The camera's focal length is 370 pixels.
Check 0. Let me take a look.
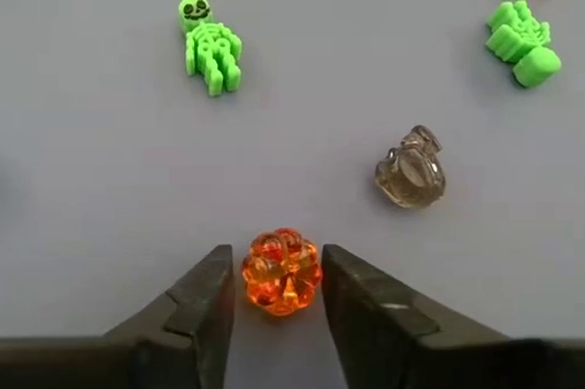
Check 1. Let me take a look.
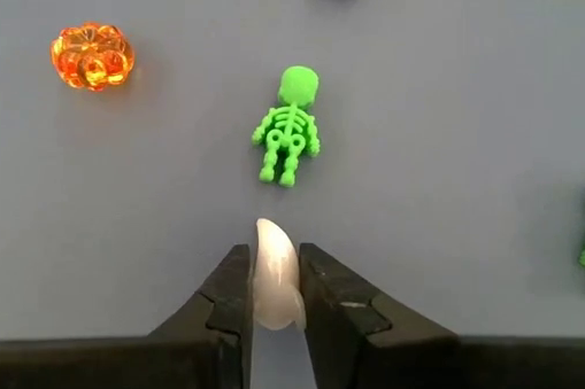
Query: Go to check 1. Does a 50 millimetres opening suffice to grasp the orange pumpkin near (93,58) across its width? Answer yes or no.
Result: Yes
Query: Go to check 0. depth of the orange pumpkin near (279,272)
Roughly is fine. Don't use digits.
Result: One hundred millimetres
